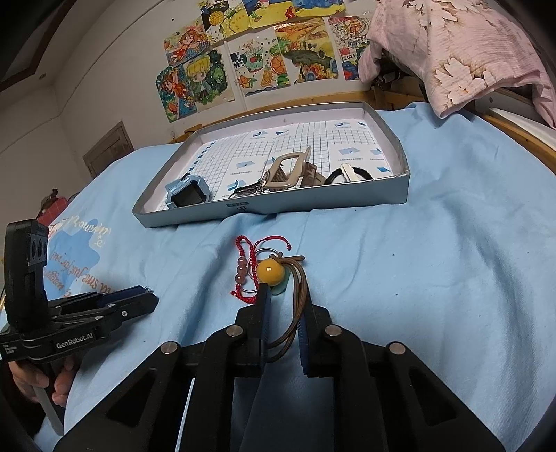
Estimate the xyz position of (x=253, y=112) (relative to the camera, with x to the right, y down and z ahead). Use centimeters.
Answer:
(-14.2, -65.5, 101.2)

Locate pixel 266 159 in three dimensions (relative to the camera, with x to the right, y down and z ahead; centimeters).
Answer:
(-1.9, -10.6, 29.0)

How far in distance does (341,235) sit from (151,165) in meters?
0.416

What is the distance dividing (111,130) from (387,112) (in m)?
1.943

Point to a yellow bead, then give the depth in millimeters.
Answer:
[268, 271], 125 millimeters

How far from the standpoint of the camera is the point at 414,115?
264 mm

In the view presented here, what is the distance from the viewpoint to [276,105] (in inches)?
38.16

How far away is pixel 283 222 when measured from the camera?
0.187 metres

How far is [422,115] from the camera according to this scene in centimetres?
24.7

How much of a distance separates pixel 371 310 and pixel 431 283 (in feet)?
0.120

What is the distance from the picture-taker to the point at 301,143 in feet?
0.970

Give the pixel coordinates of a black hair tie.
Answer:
[351,174]

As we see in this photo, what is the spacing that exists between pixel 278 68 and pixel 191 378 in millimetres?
1191

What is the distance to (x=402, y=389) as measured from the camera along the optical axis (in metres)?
0.044

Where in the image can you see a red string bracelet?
(251,259)

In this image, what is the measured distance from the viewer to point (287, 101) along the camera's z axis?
3.146 ft

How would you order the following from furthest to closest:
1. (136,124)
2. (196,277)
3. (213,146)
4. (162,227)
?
(136,124) > (213,146) > (162,227) > (196,277)

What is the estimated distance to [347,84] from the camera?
0.836 meters

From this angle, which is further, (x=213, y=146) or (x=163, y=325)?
(x=213, y=146)

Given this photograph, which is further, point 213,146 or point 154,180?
point 213,146
